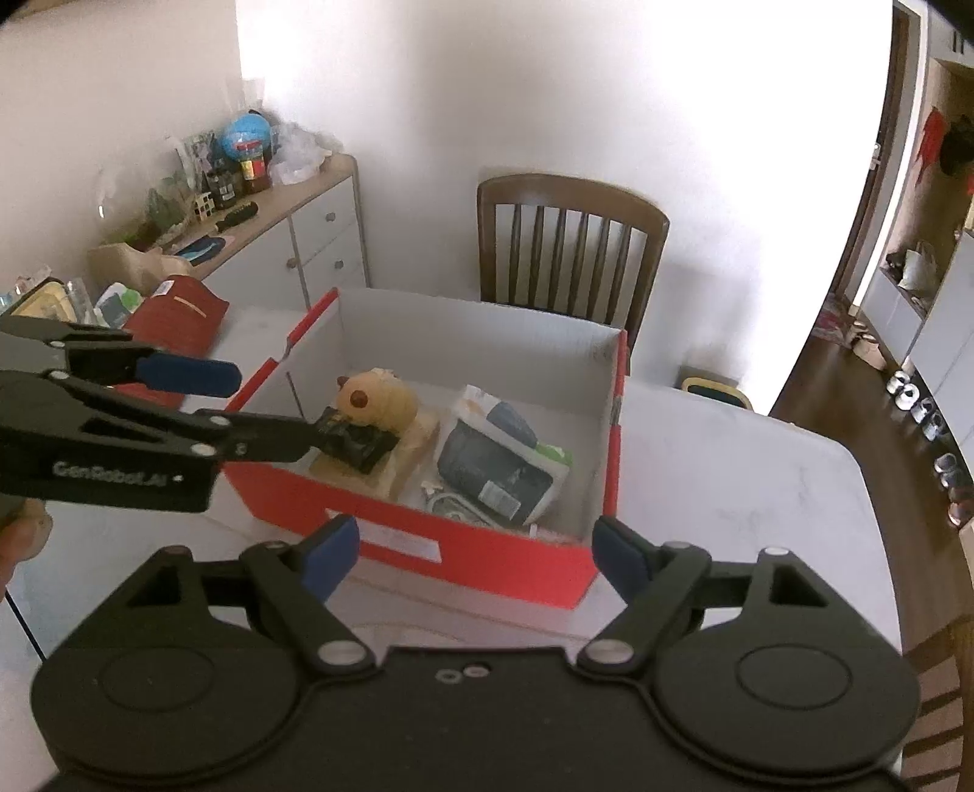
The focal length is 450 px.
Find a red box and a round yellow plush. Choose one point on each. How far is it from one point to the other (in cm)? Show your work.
Red box: at (559, 370), depth ≈ 40.9 cm
Round yellow plush: at (373, 397), depth ≈ 33.2 cm
Difference in the image plane ≈ 15.5 cm
Depth difference = 40.9 - 33.2 = 7.7 cm
Straight-line distance = sqrt(difference in the image plane^2 + depth difference^2) = sqrt(15.5^2 + 7.7^2) = 17.3 cm
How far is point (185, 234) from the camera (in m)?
0.753
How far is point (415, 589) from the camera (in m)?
0.317
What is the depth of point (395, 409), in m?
0.348
